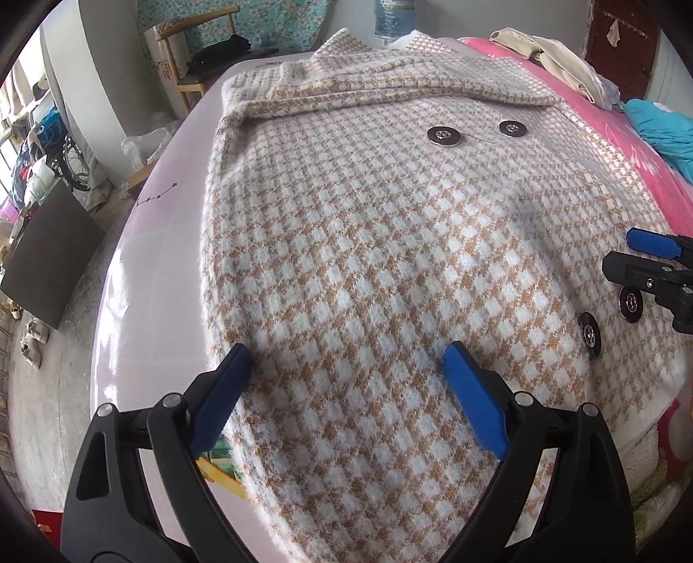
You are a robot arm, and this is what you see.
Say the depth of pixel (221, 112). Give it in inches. 10.6 inches from the camera.
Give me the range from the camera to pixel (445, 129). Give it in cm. The camera is 18.5 centimetres from pixel (445, 129).
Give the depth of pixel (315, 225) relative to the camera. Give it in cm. Roughly 14.6 centimetres from the viewpoint.
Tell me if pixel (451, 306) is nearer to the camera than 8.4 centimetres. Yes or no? no
